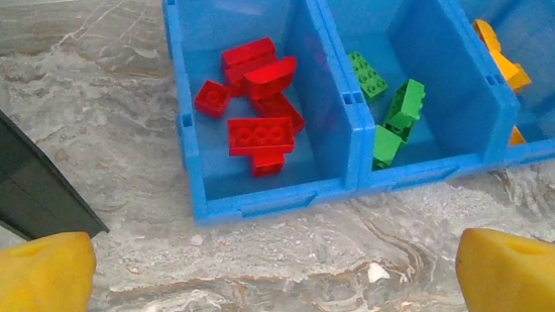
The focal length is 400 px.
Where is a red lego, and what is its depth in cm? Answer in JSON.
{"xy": [213, 98], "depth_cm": 44.5}
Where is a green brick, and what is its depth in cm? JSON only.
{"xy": [371, 84], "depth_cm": 48.1}
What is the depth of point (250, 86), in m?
0.422
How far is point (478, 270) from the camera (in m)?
0.084
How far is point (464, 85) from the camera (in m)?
0.416
